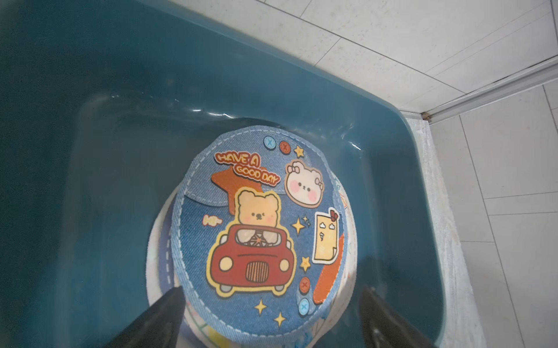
[request] I want to know how far the teal storage box near (302,78) is from the camera. Use centimetres.
[reply] 16.3 centimeters
[request] Which one is farther, camera-wise: the spot at (122,322) or the spot at (337,318)?
[reply] the spot at (337,318)
[request] Tell me which of the spot at (428,219) and the spot at (238,19) sits nearer to the lens.
[reply] the spot at (238,19)
[request] 40 centimeters — is the spot at (218,171) closer than that to the camera? Reply YES or NO.
[reply] YES
